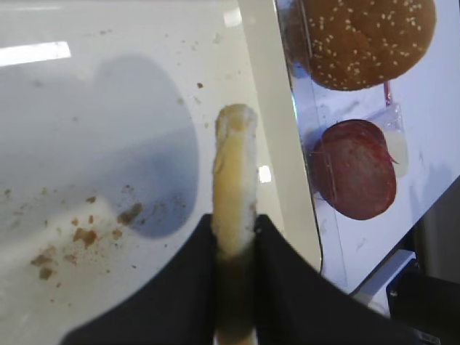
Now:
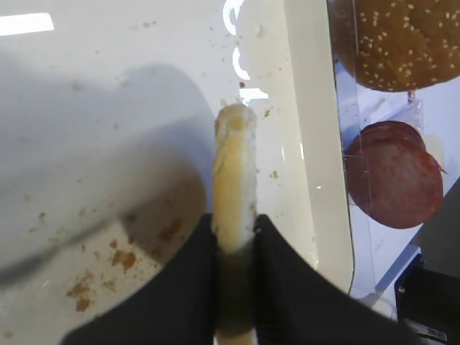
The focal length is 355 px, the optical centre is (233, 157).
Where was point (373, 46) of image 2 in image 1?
[323, 48]
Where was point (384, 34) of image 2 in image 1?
[331, 37]
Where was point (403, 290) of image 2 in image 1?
[395, 294]
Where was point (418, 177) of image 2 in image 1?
[372, 168]
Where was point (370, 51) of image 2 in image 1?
[321, 53]
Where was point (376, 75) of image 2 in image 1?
[329, 75]
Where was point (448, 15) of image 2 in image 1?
[383, 16]
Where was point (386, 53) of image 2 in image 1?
[334, 54]
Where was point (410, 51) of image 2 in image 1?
[355, 51]
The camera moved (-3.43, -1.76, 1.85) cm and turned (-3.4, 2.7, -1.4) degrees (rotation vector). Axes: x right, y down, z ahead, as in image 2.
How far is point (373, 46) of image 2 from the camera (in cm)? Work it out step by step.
Match in image 1: (323, 48)
Lens distortion: small
With the camera's turn undone = (323, 48) rotated by (3.4, -2.7, 1.4) degrees = (310, 28)
Shift in x = 310 - 373 = -63 px
Pixels from centre = 310 - 233 = 77 px
Depth = (focal length * move right - pixels from centre * move ahead) / shift = (355 * (-3.43) - 77 * 1.85) / (-63) = (-1217.65 - 142.45) / (-63) = -1360.1 / (-63) = 21.6 cm
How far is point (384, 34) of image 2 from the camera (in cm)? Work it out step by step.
Match in image 1: (331, 37)
Lens distortion: small
With the camera's turn undone = (331, 37) rotated by (3.4, -2.7, 1.4) degrees = (318, 17)
Shift in x = 318 - 384 = -66 px
Pixels from centre = 318 - 233 = 85 px
Depth = (focal length * move right - pixels from centre * move ahead) / shift = (355 * (-3.43) - 85 * 1.85) / (-66) = (-1217.65 - 157.25) / (-66) = -1374.9 / (-66) = 20.8 cm
